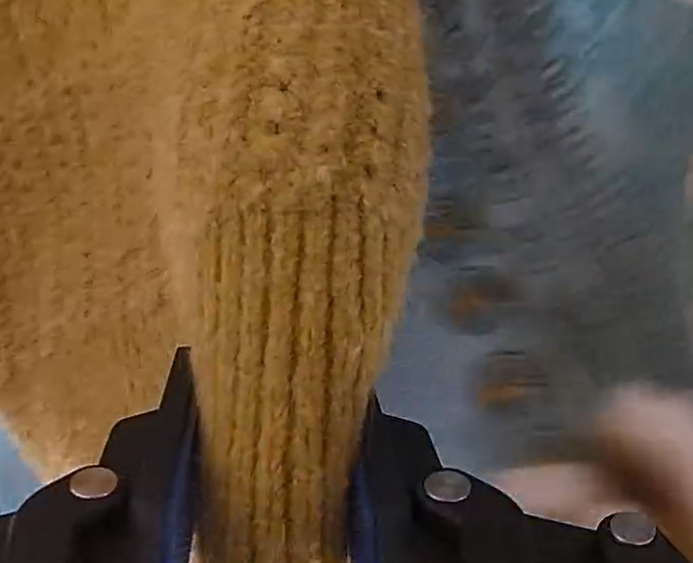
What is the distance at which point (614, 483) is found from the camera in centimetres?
17.6

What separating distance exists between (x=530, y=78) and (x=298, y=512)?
140 mm

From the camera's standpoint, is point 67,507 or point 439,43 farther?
point 439,43

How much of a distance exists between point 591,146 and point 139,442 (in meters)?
0.145

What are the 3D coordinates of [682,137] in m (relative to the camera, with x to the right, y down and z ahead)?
(0.097, -0.037, 0.155)

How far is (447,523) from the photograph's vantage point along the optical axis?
0.069 metres

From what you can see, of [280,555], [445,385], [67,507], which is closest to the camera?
[67,507]

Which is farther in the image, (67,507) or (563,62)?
(563,62)

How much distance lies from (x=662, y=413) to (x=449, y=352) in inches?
2.80

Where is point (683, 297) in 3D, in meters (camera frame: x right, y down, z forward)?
(0.098, 0.008, 0.161)

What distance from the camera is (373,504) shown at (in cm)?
7.7

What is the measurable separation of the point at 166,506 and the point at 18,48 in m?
0.157

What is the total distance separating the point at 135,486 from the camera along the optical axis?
0.243ft

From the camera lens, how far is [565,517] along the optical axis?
0.184m

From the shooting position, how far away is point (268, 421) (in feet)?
0.295

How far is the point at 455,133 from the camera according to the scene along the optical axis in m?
0.185

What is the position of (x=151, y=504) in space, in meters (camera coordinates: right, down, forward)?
(-0.023, 0.029, 0.072)

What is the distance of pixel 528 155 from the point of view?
176mm

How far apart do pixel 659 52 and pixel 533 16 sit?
1.58 inches

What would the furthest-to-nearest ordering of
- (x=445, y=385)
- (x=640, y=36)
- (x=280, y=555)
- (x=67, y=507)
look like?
(x=445, y=385) → (x=640, y=36) → (x=280, y=555) → (x=67, y=507)

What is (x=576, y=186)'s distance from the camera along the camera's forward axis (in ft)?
0.561

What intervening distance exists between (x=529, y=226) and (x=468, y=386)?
53 millimetres

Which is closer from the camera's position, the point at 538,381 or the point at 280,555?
the point at 280,555
